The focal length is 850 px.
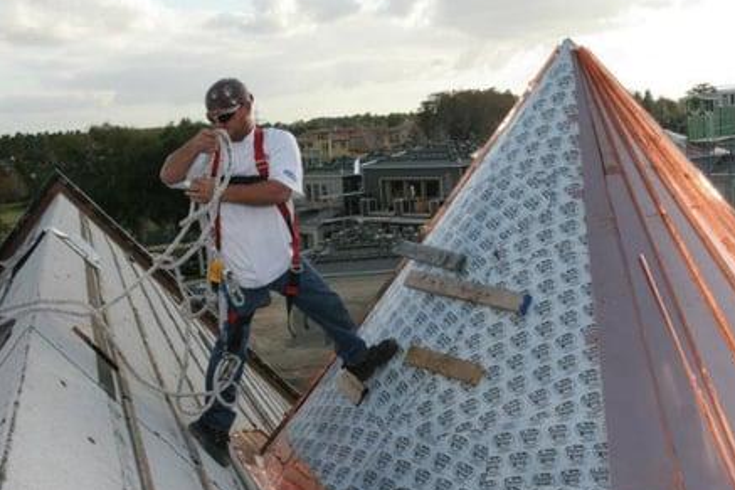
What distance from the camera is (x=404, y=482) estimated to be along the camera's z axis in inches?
142

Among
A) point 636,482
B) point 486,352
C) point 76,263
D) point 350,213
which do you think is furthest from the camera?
point 350,213

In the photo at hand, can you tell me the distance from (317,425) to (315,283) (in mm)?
763

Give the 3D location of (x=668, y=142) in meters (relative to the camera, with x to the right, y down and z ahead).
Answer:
(1.60, -0.55, 4.48)

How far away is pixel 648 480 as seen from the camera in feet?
9.62

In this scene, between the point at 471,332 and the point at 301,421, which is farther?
the point at 301,421

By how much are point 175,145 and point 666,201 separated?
39955 millimetres

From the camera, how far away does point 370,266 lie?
26600 mm

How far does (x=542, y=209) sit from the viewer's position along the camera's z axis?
12.7ft

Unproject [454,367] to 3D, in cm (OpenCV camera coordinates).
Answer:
(38, 53, 365)

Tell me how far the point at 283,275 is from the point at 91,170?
40.6 m

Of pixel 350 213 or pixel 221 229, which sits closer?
pixel 221 229

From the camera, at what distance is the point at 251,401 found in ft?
20.0

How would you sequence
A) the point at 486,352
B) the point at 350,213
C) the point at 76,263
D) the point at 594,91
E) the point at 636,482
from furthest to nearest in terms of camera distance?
the point at 350,213
the point at 76,263
the point at 594,91
the point at 486,352
the point at 636,482

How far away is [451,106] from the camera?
232ft

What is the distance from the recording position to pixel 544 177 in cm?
398

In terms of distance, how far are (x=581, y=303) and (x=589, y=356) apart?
255mm

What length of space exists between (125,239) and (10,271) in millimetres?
2813

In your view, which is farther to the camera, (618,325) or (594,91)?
(594,91)

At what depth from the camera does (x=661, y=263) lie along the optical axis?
3.60 meters

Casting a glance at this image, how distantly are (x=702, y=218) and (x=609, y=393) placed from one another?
1.26m

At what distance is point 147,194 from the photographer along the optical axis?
137 feet

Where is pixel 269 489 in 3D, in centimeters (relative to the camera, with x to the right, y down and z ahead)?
(-48, 121, 425)
